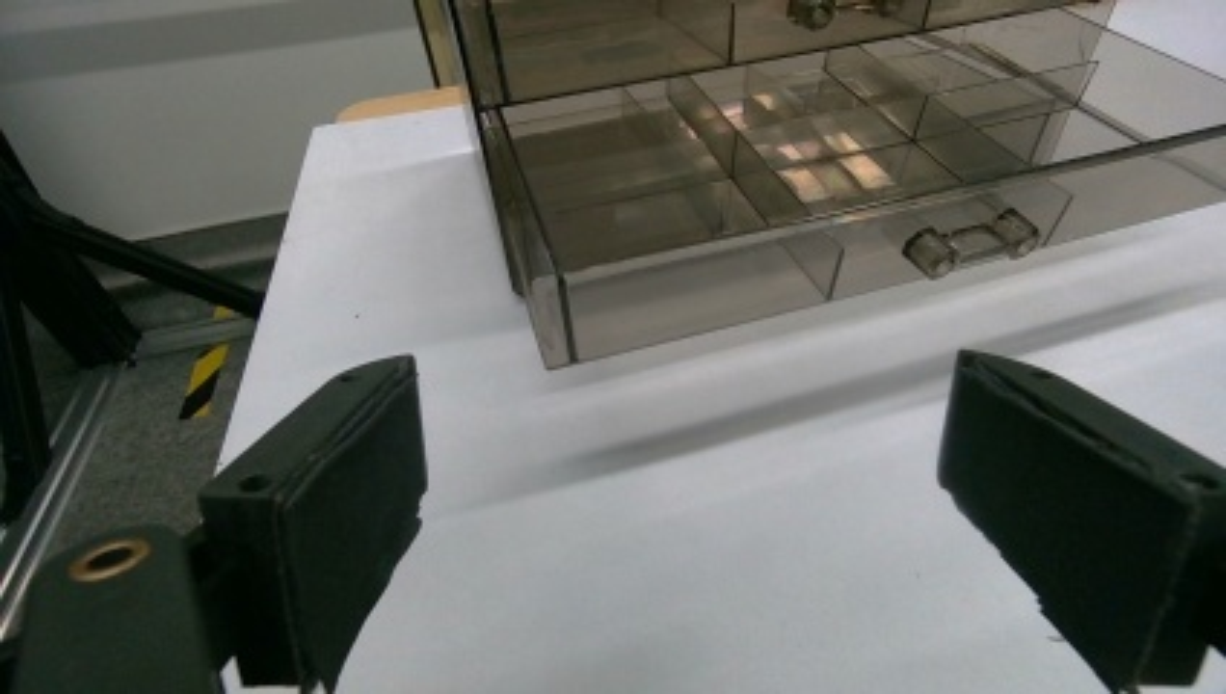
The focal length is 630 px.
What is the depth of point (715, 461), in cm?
17.6
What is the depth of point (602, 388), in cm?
19.9
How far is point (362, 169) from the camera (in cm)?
32.0
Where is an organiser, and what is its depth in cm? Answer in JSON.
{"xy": [764, 157], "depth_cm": 22.3}
